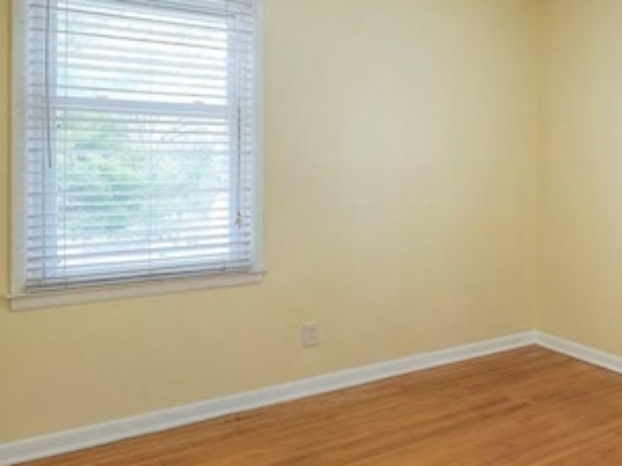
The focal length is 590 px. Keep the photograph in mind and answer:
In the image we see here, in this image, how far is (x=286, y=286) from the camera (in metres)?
3.43

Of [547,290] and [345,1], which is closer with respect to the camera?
[345,1]

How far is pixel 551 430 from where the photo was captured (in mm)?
2789

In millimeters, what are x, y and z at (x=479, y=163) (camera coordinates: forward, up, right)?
(3876, 477, 1150)

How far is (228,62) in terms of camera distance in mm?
3190

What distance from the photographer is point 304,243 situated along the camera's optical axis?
11.3 ft

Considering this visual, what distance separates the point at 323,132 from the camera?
11.3 feet

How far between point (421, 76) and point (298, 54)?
82cm

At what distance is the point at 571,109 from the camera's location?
12.1ft

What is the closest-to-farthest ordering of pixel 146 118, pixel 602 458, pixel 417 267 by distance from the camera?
pixel 602 458 < pixel 146 118 < pixel 417 267

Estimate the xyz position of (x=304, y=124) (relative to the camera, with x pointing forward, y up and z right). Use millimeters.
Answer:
(3384, 618, -13)

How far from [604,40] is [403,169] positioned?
153 centimetres

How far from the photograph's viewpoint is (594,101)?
11.5 feet

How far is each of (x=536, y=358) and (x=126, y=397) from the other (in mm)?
2443

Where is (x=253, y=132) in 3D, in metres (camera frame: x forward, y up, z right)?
(3.26, 0.54, -0.28)

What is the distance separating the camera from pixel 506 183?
3.97 m

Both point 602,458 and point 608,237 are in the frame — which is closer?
point 602,458

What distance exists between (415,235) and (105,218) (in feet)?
5.68

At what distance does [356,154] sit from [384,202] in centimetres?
35

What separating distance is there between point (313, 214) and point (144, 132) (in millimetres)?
966

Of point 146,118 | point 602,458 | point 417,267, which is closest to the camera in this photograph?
point 602,458

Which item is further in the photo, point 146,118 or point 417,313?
point 417,313

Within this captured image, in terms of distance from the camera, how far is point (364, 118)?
352 centimetres
